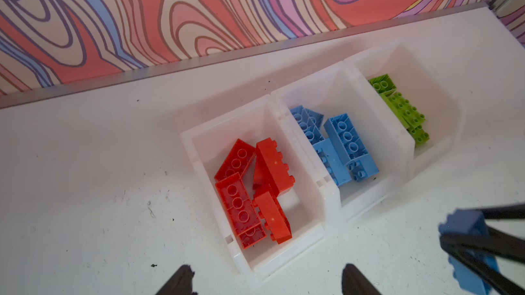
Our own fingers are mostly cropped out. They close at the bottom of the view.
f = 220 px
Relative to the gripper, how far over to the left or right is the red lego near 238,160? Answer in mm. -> 37 millimetres to the left or so.
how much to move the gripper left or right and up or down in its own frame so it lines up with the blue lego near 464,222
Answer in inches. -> It's 6.8 inches to the right and 1.8 inches down in the gripper's frame.
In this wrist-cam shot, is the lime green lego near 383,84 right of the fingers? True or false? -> true
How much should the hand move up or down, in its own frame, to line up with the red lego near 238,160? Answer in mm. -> The up/down move of the end effector in its own frame that lines it up with the red lego near 238,160 is 55 millimetres down.
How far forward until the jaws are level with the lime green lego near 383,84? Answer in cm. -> Looks like 33.0 centimetres.
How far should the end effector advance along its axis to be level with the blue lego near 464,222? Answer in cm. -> 8.1 centimetres forward.
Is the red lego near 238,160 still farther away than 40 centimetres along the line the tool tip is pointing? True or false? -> false
